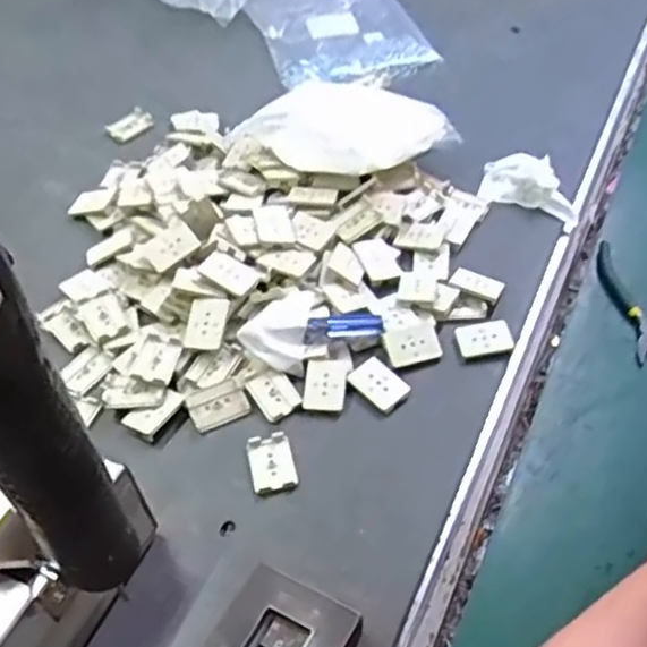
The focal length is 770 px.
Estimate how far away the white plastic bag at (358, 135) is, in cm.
63.4
